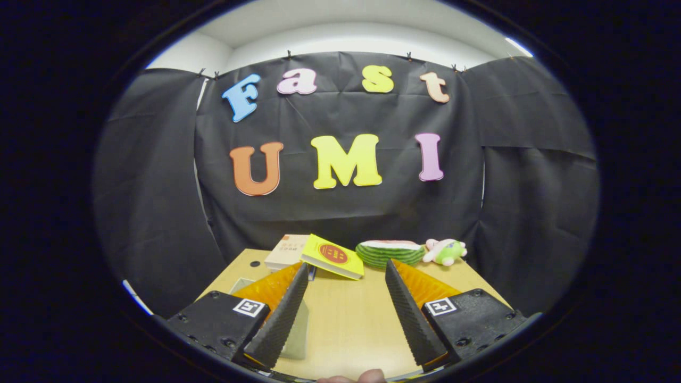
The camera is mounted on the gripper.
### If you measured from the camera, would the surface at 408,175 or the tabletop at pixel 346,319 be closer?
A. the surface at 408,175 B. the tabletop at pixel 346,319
B

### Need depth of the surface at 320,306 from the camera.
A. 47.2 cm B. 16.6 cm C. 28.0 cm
A

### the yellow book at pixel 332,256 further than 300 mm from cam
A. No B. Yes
B

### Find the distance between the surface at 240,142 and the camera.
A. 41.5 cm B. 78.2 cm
B

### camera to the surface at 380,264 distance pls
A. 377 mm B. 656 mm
B

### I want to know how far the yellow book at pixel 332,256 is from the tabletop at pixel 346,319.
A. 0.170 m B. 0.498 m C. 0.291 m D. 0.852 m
C

